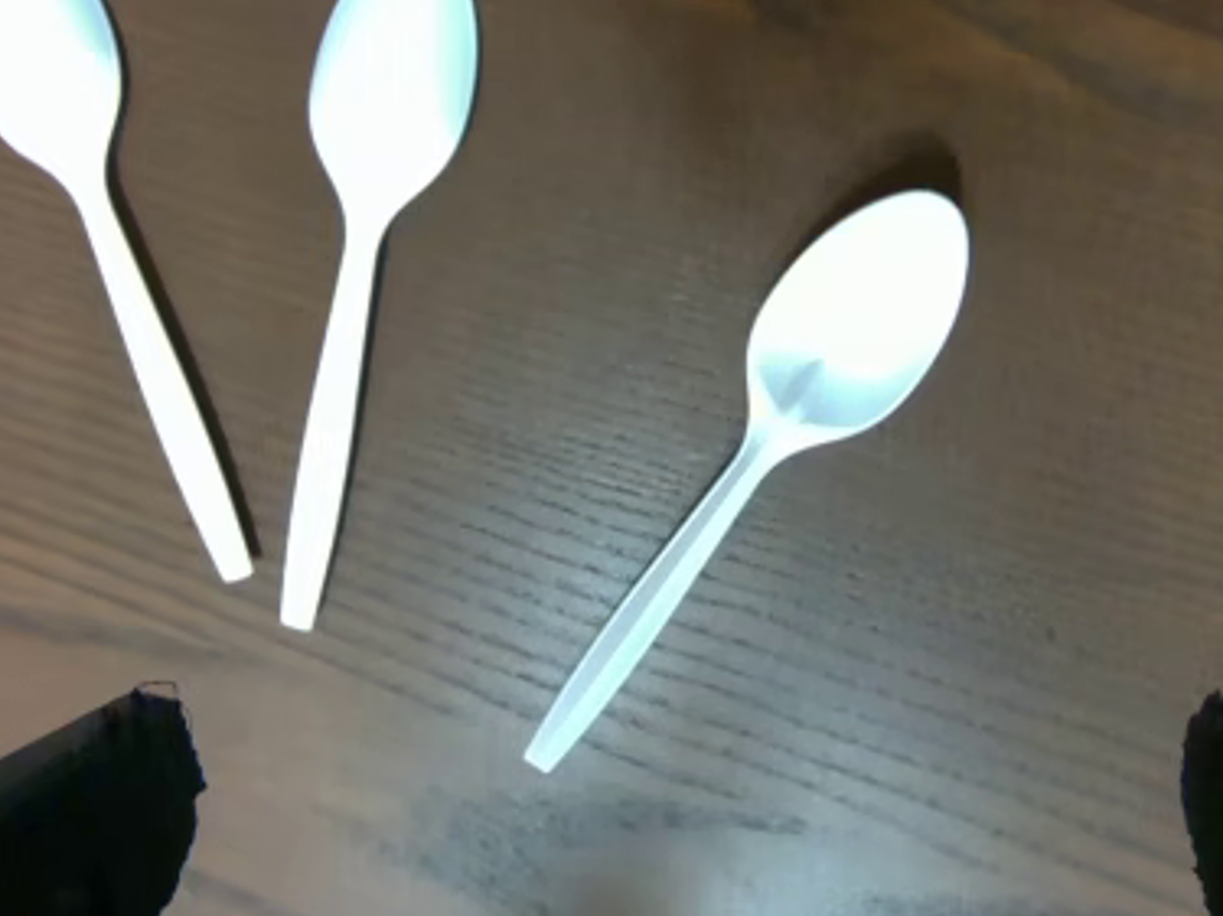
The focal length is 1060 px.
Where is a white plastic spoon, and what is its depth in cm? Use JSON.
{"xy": [859, 311], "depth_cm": 22.8}
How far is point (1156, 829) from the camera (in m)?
0.252
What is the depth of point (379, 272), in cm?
25.0
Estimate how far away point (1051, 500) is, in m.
0.242
